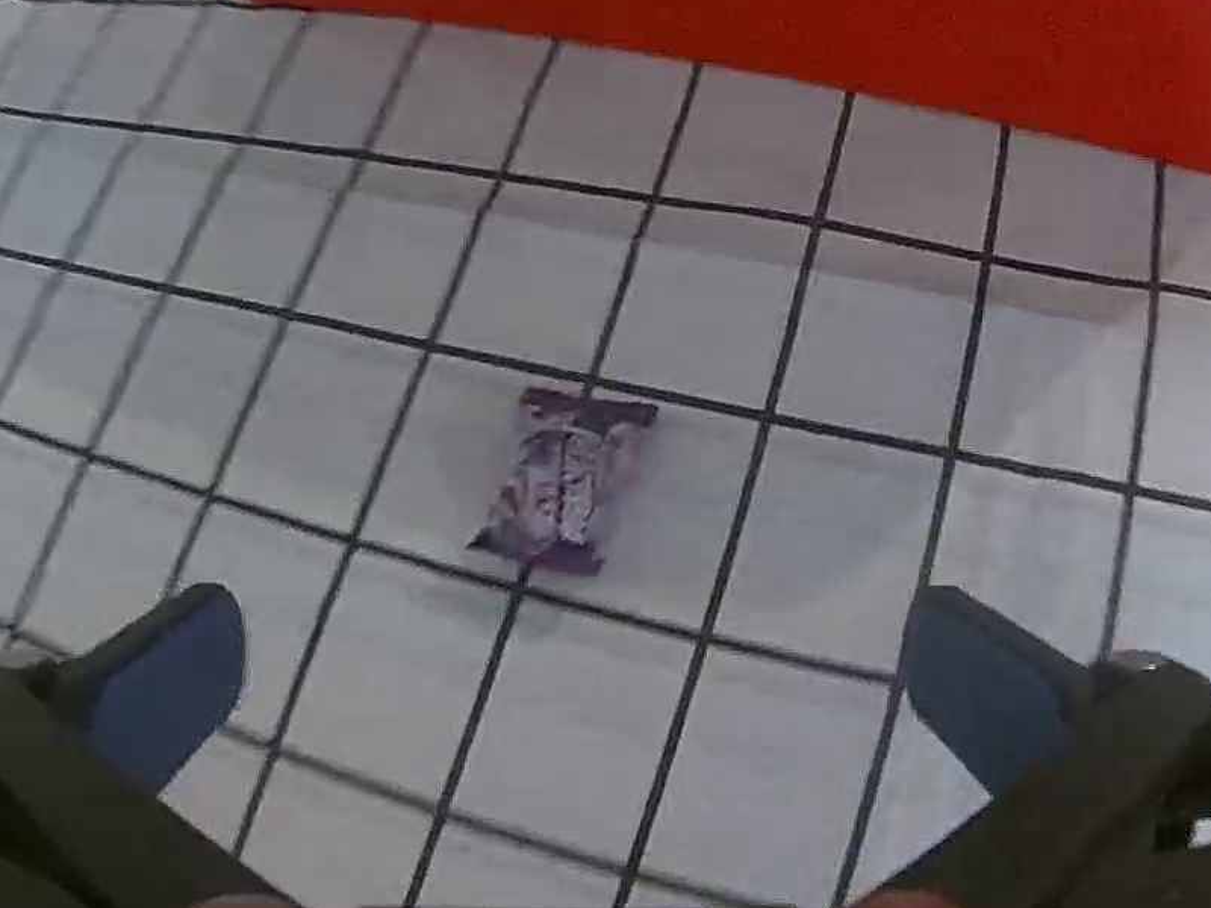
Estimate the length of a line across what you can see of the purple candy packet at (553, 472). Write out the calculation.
Real span ≈ 2.1 cm
Endpoints: (515, 459), (615, 494)
Span in the image = √((615 − 515)² + (494 − 459)²) = 106 px
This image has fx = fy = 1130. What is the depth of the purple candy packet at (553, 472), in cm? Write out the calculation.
Depth = focal length × real span ÷ span in the image = 1130 × 2.1 ÷ 106 = 22.4 cm
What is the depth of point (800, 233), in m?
0.247
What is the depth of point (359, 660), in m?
0.221
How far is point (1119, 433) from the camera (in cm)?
21.1
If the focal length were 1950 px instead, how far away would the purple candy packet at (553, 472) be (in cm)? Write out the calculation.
Depth = focal length × real span ÷ span in the image = 1950 × 2.1 ÷ 106 = 38.6 cm
